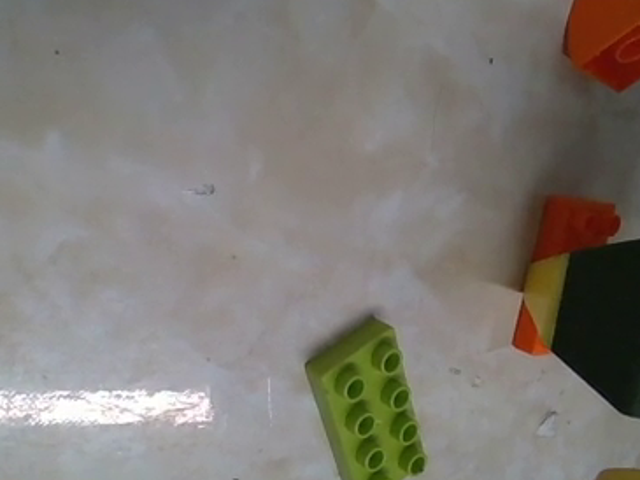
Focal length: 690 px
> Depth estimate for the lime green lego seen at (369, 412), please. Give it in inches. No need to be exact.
9 in.
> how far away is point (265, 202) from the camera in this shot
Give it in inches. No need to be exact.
8 in.
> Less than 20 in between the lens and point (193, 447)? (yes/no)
Yes.
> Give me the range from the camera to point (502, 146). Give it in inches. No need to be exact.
10 in.
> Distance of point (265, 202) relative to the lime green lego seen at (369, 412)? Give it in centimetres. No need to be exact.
8 cm.
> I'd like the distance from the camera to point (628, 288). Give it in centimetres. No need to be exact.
23 cm.
